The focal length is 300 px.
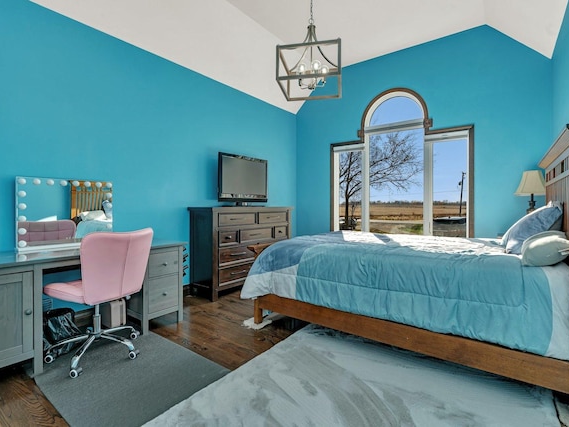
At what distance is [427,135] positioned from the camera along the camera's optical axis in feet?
14.5

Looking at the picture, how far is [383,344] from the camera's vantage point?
7.65 feet

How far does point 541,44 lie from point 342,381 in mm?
4226

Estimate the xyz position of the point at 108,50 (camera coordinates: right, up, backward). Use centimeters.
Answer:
(-178, 165, -302)

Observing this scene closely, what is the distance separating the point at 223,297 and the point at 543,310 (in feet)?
9.99

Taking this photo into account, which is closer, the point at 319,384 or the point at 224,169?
the point at 319,384

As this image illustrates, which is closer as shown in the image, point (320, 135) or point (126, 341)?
point (126, 341)

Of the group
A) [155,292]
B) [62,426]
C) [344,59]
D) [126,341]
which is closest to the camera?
[62,426]

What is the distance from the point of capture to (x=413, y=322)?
6.31 ft

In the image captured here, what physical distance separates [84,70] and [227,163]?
1.80 metres

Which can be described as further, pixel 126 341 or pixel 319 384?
pixel 126 341

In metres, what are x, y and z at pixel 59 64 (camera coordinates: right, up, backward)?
(-2.03, 1.34, -2.69)

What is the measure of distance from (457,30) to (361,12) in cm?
151

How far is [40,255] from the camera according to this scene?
7.30 ft

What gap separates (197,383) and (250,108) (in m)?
3.97

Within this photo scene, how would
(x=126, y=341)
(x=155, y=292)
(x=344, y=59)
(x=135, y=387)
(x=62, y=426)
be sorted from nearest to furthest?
(x=62, y=426) → (x=135, y=387) → (x=126, y=341) → (x=155, y=292) → (x=344, y=59)

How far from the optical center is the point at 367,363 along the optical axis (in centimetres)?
205

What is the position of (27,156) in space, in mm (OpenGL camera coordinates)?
(-2179, 483, -2532)

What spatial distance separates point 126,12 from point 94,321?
290cm

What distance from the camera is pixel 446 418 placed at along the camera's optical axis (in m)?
1.51

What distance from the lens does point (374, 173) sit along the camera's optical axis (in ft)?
16.8

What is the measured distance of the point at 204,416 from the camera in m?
1.54

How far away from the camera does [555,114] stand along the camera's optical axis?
3340mm
